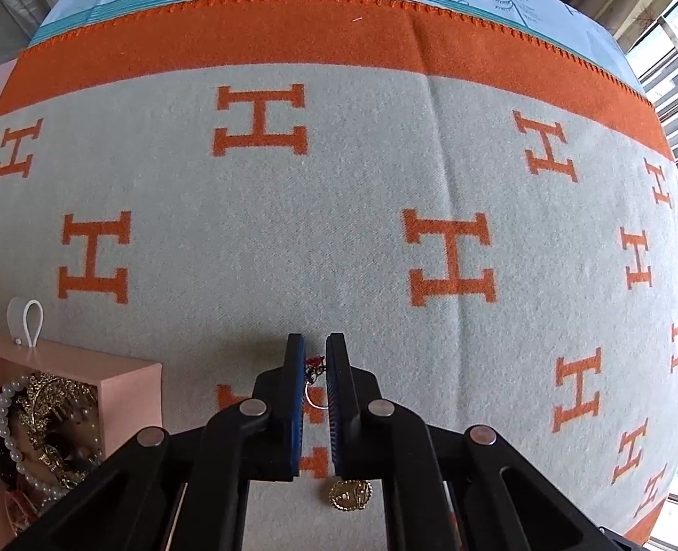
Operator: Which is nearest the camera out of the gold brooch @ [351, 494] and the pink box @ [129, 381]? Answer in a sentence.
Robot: In the depth comparison of the gold brooch @ [351, 494] and the pink box @ [129, 381], the closer one is the pink box.
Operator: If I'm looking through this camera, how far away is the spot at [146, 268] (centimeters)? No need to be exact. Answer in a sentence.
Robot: Relative to the camera, the spot at [146, 268] sits at a depth of 13 cm.
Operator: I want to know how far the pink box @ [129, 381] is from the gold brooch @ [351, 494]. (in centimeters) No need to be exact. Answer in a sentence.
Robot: The real-world distance between the pink box @ [129, 381] and the gold brooch @ [351, 494] is approximately 10 cm.
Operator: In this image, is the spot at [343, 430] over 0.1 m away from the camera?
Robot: No.
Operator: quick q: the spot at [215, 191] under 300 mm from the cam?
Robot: Yes.
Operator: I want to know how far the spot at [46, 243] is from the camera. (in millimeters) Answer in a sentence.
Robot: From where the picture was taken, the spot at [46, 243] is about 122 mm away.
